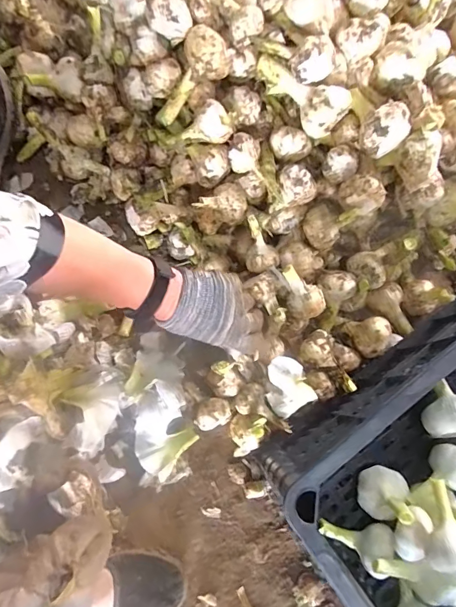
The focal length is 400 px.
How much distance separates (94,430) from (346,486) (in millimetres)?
320

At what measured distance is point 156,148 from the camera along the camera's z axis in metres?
0.542

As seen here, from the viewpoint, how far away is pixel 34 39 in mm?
552

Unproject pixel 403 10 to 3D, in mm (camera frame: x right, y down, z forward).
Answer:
(241, -401, 546)

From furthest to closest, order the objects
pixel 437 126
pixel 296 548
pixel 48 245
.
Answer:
1. pixel 296 548
2. pixel 437 126
3. pixel 48 245

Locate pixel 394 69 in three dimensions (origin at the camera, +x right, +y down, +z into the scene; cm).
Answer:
(19.5, -27.4, 46.5)

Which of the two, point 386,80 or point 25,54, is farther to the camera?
point 25,54

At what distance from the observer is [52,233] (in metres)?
0.301

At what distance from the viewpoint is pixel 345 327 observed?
56.7cm

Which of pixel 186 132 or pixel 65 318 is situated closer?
pixel 186 132

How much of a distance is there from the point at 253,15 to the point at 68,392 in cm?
49.1

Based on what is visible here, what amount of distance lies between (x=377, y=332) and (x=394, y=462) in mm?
165

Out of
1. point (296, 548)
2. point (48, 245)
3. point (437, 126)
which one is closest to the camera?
point (48, 245)

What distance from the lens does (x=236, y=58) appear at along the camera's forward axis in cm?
48.4

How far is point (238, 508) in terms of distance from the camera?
1.708ft

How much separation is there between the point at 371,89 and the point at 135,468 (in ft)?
1.847

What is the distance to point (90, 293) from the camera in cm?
35.8

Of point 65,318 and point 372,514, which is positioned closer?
point 372,514

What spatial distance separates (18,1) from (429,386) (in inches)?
27.41

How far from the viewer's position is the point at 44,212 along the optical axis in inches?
11.88

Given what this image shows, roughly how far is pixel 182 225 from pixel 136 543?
41.5 centimetres

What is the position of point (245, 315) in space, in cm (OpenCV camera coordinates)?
(2.0, 1.4, 46.9)

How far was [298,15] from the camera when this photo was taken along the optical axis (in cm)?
46.5
